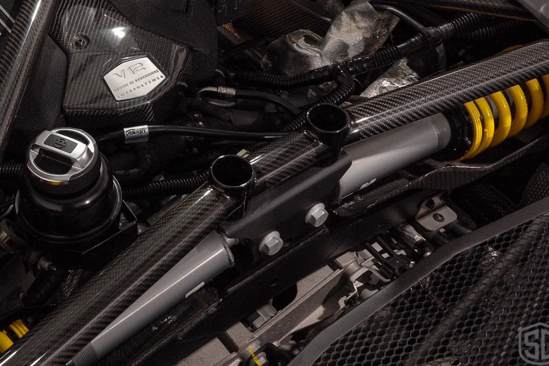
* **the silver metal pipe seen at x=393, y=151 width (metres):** 0.05
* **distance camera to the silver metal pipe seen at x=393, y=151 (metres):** 1.32
